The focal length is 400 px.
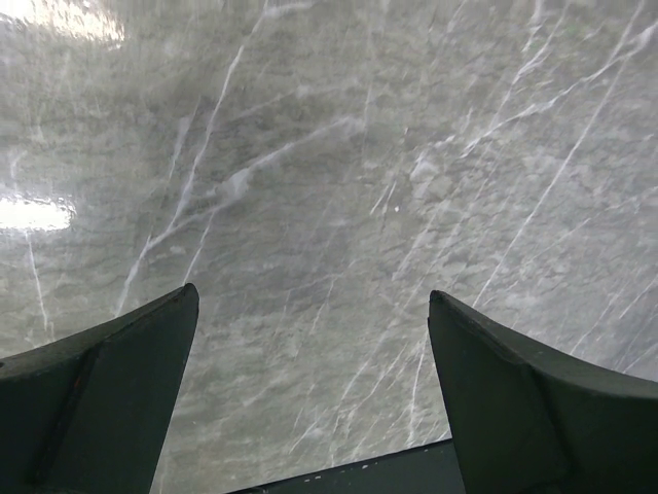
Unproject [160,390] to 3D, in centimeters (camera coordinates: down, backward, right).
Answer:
(4.2, -11.8, -4.9)

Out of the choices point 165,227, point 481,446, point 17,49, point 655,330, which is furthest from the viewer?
point 655,330

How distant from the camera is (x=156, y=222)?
0.233 m

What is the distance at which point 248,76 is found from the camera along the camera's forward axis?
226 millimetres

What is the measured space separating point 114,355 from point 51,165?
0.511ft

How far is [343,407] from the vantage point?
0.357 meters

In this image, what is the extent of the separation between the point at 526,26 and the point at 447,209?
0.477 ft

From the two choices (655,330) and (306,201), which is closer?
(306,201)

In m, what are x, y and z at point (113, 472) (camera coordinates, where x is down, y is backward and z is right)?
(0.052, -0.093, -0.050)

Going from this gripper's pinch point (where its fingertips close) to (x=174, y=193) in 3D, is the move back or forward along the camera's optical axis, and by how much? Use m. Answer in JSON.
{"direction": "forward", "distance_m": 0.082}

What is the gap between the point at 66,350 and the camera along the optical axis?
0.283 feet

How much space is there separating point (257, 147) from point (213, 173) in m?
0.031

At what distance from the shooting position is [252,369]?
299 mm

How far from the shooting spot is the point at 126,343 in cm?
9.8

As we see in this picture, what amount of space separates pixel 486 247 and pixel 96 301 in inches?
12.16

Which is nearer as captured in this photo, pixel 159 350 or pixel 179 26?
pixel 159 350

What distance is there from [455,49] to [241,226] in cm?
19.1

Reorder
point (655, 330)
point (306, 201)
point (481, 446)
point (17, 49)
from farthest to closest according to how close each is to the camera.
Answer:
point (655, 330)
point (306, 201)
point (17, 49)
point (481, 446)

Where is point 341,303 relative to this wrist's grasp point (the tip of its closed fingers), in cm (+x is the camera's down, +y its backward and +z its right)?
(2.4, -16.4, 1.7)

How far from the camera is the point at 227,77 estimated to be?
221mm

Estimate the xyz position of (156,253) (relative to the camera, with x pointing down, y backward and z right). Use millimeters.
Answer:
(2, -239, -102)

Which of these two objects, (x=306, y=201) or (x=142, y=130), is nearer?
(x=142, y=130)

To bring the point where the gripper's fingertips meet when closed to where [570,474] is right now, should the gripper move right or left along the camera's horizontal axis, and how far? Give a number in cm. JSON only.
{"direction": "right", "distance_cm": 4.6}

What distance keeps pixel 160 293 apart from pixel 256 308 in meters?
0.065

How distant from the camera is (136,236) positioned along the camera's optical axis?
23.0 cm

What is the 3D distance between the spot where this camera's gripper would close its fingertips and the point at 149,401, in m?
0.063

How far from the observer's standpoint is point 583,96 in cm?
34.7
